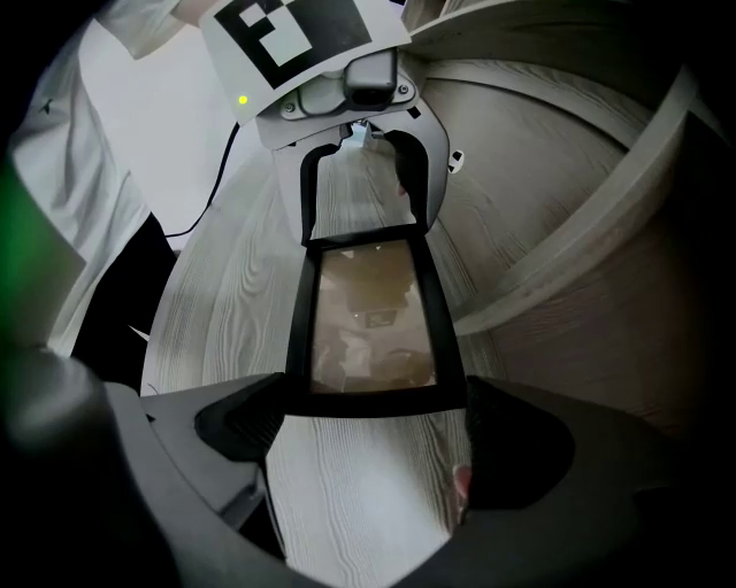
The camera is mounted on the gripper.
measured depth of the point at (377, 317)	11.5 cm.
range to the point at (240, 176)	28.9 cm.
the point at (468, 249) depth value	28.2 cm.
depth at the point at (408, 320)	11.2 cm.
